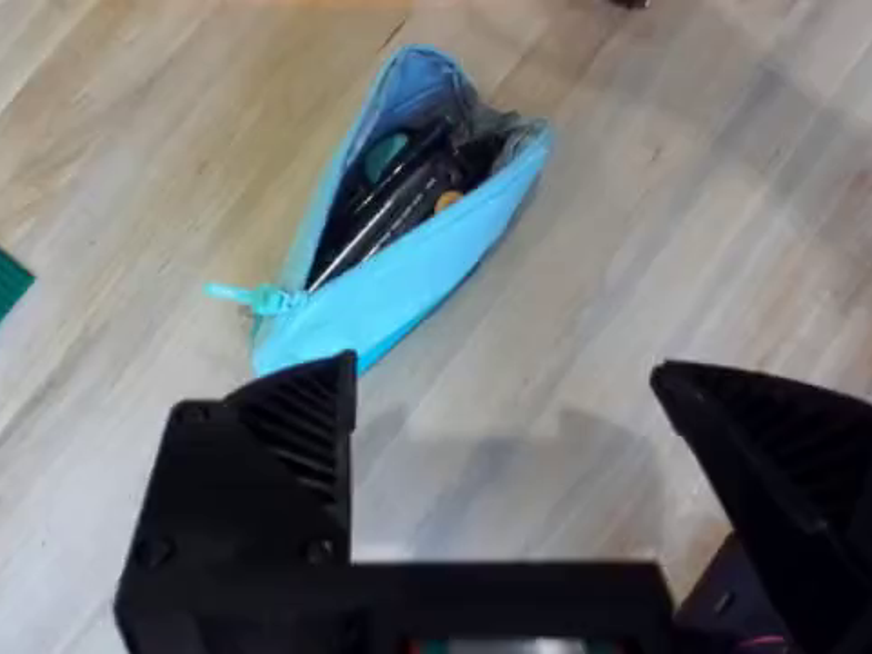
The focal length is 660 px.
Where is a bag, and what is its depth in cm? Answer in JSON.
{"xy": [364, 307], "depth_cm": 39.0}
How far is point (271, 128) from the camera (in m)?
0.501
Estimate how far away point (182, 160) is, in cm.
50.5
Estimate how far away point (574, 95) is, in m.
0.474
